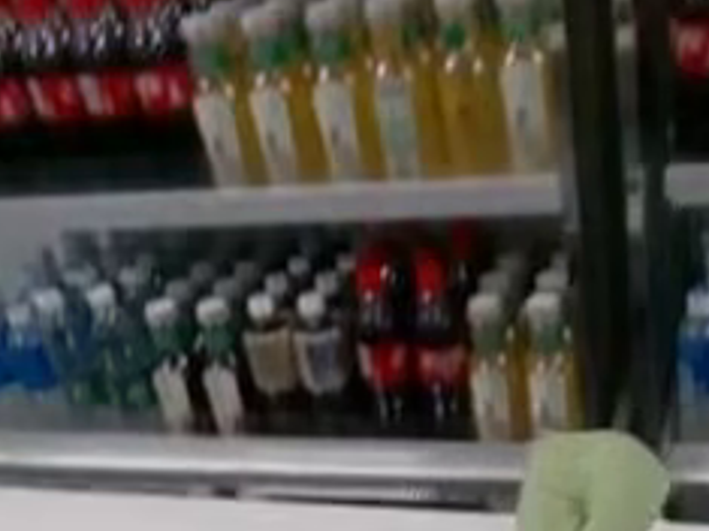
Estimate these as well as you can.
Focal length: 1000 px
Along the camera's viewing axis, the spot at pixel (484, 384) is 1.19 m out.
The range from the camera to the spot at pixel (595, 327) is 1.01 m.
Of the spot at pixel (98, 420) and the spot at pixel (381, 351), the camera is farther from the spot at pixel (98, 420).
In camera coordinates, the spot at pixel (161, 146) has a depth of 1.27 m.
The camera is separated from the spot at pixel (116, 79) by 1.25 m.
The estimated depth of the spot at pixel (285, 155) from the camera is 1.20 m.
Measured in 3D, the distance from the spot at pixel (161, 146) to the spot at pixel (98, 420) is 0.41 m.
